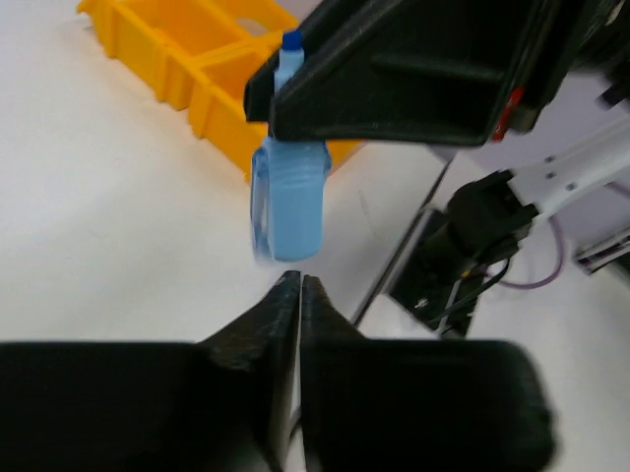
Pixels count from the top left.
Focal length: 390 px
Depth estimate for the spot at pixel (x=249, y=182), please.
0.466 meters
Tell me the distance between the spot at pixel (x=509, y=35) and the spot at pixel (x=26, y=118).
0.450 meters
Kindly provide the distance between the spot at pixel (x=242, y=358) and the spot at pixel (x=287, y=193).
0.072 meters
